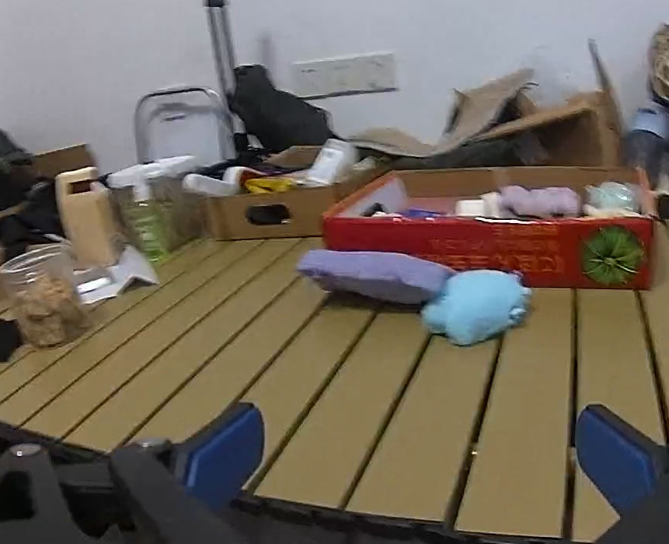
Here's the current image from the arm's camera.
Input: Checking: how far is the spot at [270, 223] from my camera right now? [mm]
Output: 810 mm.
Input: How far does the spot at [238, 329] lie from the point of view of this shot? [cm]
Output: 54.0 cm.
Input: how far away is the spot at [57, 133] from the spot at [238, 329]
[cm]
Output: 149.3 cm.
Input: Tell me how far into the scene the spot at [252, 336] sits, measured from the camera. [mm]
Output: 523 mm.
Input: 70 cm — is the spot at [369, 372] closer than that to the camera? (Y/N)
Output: Y.
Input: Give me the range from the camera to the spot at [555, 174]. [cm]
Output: 68.3 cm.
